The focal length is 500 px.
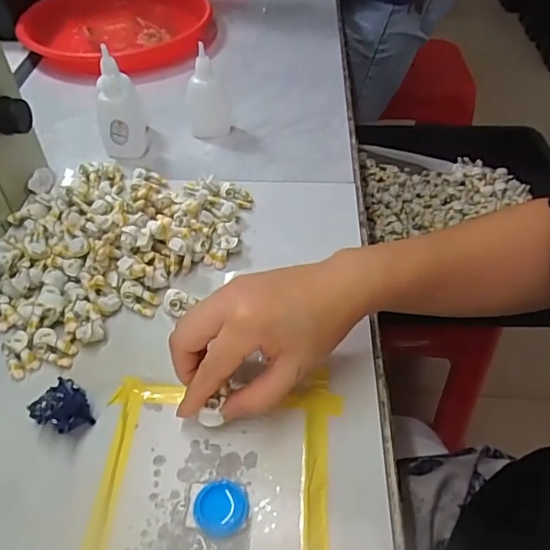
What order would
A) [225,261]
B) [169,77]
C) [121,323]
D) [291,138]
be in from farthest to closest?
[169,77] > [291,138] > [225,261] > [121,323]

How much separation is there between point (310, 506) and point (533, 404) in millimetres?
1114

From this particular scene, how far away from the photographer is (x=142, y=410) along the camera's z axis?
0.329 m

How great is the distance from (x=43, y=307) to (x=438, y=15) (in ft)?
2.738

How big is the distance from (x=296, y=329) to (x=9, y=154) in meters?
0.327

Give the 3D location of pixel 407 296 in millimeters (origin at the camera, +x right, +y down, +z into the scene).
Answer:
(87, 14, 330)

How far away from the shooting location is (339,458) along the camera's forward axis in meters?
0.310

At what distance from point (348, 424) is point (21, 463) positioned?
20.4cm

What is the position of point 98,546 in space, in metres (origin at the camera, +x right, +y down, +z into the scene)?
(-0.097, 0.148, 0.275)

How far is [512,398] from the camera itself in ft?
3.956

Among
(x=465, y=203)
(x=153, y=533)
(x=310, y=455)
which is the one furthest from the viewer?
(x=465, y=203)

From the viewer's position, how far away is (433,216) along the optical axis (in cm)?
76.8

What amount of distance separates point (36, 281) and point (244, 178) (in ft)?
0.704

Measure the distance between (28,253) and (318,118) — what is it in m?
0.335

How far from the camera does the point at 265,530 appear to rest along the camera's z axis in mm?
278

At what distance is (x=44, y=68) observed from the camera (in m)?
0.656

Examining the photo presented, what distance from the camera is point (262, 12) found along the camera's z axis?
2.479ft

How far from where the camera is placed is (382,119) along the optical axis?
121.6 cm

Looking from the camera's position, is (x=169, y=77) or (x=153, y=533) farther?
(x=169, y=77)

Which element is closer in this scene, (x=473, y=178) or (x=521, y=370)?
(x=473, y=178)

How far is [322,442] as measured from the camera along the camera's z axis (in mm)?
316

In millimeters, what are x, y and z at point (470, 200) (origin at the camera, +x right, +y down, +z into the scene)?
(316, -120, 817)

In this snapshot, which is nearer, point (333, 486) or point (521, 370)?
point (333, 486)
